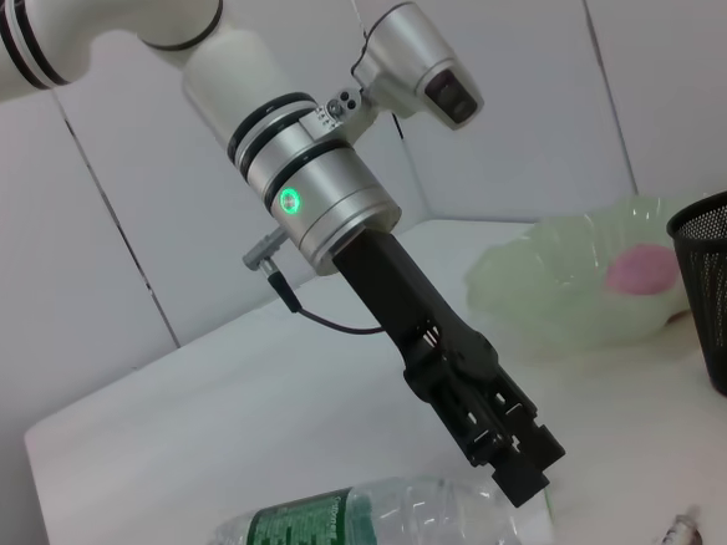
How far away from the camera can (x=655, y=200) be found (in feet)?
2.131

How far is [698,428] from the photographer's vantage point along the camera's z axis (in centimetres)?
42.1

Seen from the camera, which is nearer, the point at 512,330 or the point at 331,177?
the point at 331,177

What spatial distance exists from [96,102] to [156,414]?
1.257ft

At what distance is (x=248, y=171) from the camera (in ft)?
1.329

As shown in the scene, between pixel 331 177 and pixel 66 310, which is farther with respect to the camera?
pixel 66 310

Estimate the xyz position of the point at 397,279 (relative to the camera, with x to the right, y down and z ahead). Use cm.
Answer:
(1.7, 0.3, 37.4)

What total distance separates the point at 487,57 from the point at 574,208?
193 mm

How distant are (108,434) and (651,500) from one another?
1.808 ft

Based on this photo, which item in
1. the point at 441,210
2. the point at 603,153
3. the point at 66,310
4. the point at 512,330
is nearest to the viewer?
the point at 512,330

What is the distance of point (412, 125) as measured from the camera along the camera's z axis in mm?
1032

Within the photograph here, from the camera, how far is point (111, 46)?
2.941ft

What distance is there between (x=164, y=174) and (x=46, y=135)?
0.138m

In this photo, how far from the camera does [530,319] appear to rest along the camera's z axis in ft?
1.969

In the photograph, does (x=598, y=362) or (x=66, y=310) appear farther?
(x=66, y=310)

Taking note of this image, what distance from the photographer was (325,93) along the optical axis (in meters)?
1.012

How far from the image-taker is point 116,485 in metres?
0.641

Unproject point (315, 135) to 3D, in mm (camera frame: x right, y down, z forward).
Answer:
(-25, -72, 393)

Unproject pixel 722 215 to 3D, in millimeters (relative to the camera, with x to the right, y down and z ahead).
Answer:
(217, -34, 453)

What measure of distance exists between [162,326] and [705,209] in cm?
70.2

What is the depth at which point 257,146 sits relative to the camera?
0.396 metres

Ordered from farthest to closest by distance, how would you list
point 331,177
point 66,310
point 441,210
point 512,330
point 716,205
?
point 441,210 → point 66,310 → point 512,330 → point 716,205 → point 331,177

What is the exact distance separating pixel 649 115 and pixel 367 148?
44.9cm
